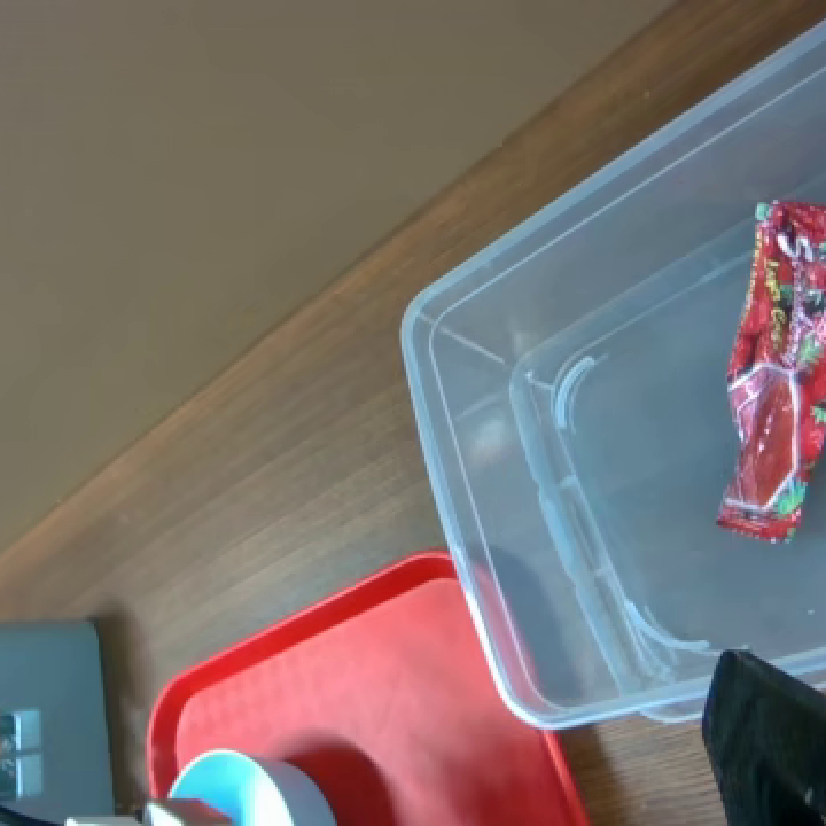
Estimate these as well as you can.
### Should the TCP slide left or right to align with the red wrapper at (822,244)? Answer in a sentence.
From the hand's current position, the red wrapper at (822,244) is to the right.

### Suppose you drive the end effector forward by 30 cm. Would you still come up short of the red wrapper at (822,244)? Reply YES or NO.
NO

